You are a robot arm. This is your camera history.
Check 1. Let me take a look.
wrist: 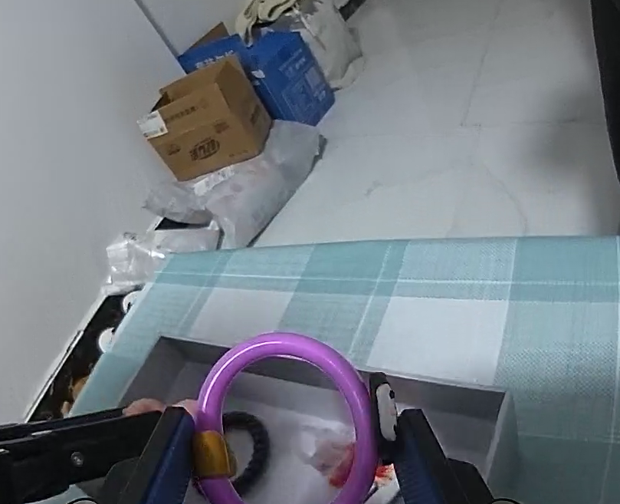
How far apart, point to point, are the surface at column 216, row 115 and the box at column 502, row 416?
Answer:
Approximately 106.0 centimeters
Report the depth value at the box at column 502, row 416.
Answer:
Approximately 13.3 centimeters
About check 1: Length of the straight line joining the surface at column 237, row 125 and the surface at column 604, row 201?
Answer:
Approximately 82.1 centimeters
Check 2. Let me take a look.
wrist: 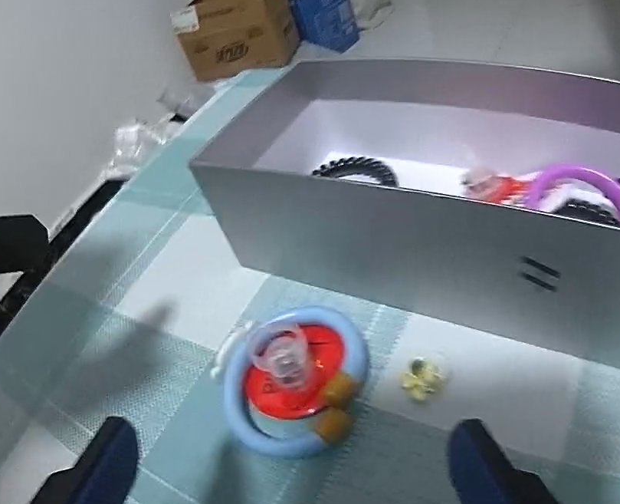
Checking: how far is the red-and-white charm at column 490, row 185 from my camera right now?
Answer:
Approximately 20.5 centimeters
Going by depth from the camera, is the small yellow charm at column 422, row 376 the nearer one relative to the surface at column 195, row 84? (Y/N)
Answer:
Y
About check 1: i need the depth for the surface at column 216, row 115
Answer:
Approximately 108.3 centimeters
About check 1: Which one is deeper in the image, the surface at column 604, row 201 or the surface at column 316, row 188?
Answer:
The surface at column 316, row 188
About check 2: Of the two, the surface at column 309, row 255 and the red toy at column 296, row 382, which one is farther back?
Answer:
The surface at column 309, row 255
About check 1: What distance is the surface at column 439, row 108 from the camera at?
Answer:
Approximately 120.5 centimeters
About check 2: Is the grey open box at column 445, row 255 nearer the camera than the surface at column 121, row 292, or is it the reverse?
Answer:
The grey open box at column 445, row 255
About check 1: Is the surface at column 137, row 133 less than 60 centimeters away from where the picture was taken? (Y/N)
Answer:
N
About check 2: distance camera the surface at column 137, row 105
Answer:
Approximately 113.5 centimeters
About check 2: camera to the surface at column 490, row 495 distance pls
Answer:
Approximately 7.7 centimeters
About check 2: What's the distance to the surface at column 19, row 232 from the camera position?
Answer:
Approximately 13.2 centimeters
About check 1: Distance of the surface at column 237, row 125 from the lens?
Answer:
Approximately 109.7 centimeters
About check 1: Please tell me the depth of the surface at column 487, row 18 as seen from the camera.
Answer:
Approximately 153.3 centimeters
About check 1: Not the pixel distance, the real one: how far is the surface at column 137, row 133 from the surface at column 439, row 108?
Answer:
Approximately 81.6 centimeters
